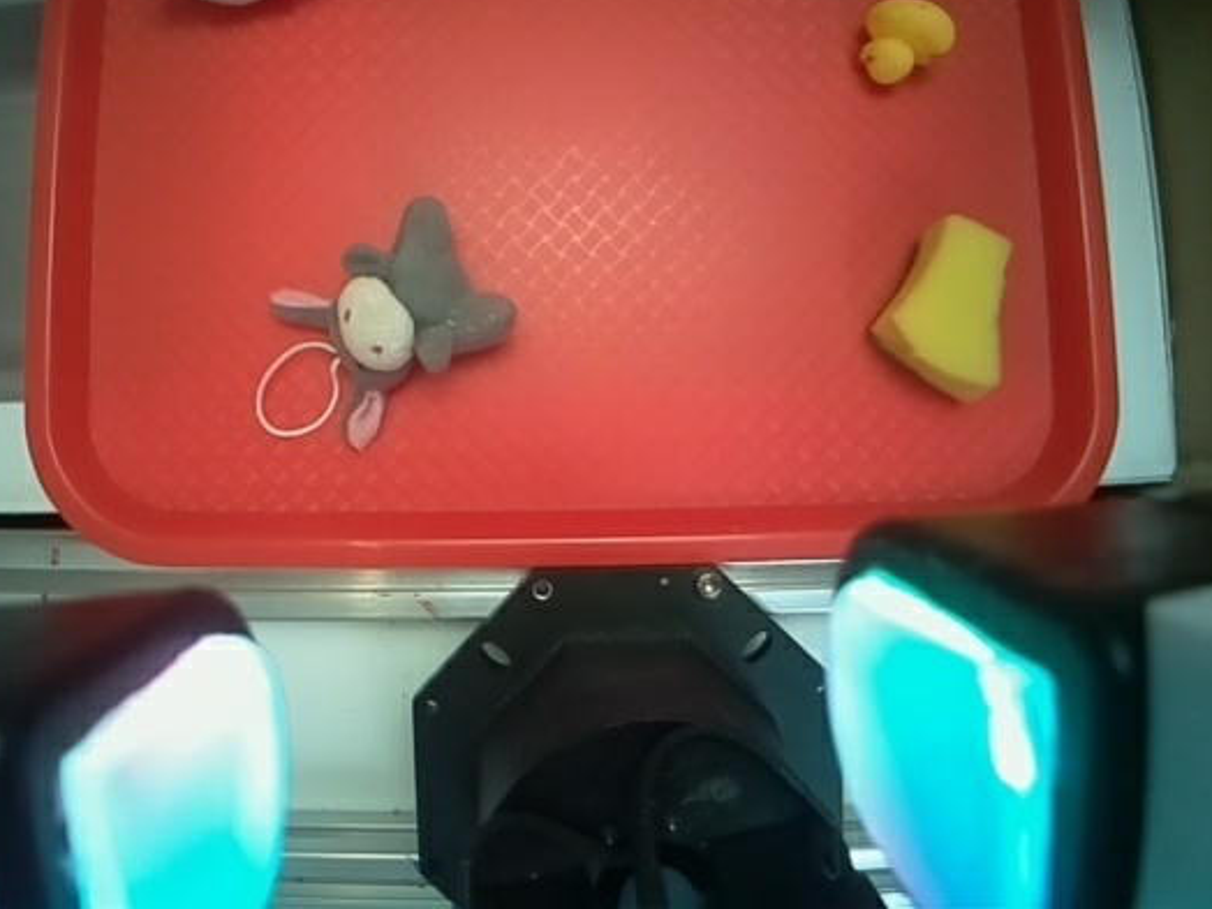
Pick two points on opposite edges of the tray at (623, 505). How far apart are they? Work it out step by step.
True size ≈ 40.1 cm
Edges: (38, 182), (1097, 182)
Apparent size = 1097 − 38 = 1059 px
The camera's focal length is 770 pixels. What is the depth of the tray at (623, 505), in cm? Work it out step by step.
Depth = focal length × true size / apparent size = 770 × 40.1 / 1059 = 29.2 cm
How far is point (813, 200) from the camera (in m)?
0.293
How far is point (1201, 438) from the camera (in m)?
0.287
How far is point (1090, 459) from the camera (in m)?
0.275
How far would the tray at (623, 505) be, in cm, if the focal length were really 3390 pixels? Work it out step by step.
Depth = focal length × true size / apparent size = 3390 × 40.1 / 1059 = 128.4 cm
